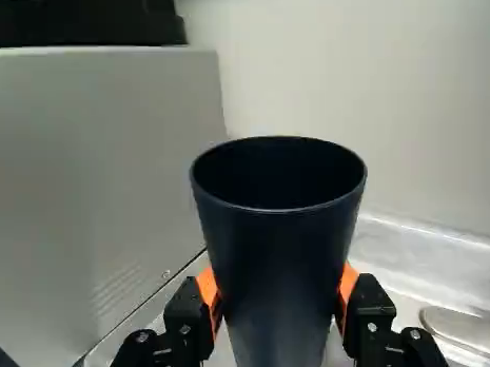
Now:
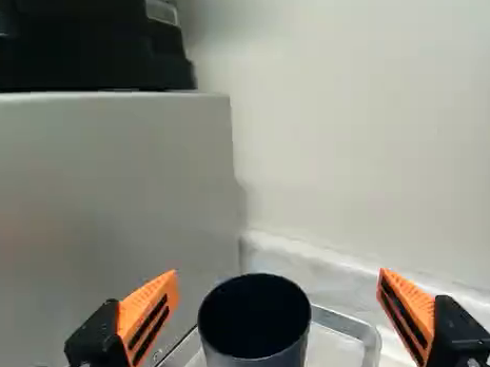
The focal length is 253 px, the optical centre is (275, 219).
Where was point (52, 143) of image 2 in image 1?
[75, 88]
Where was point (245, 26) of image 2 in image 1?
out of view
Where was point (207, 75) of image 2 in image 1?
[196, 31]
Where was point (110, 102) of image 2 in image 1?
[116, 55]
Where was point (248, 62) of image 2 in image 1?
[233, 18]
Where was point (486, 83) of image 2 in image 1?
[438, 38]
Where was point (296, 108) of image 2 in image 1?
[278, 63]
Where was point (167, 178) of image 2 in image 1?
[165, 124]
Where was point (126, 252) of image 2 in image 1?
[136, 184]
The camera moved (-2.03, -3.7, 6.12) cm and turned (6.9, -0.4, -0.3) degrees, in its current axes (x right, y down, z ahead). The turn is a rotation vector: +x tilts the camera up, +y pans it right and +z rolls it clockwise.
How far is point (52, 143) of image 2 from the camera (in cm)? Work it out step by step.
Match in image 1: (75, 88)
Lens distortion: small
With the camera's turn undone = (75, 88) rotated by (-6.9, 0.4, 0.3) degrees = (89, 124)
Shift in x = 89 - 52 = 37 px
Pixels from centre = 89 - 275 = -186 px
Depth = (focal length · move right - pixels from centre · move ahead) / shift = (253 · (-2.03) - (-186) · 6.12) / 37 = (-513.59 - (-1138.32)) / 37 = 624.73 / 37 = 16.9 cm
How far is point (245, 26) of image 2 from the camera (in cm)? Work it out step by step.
Match in image 1: out of view, so can't triangulate
Depth by eye ≈ 34.5 cm
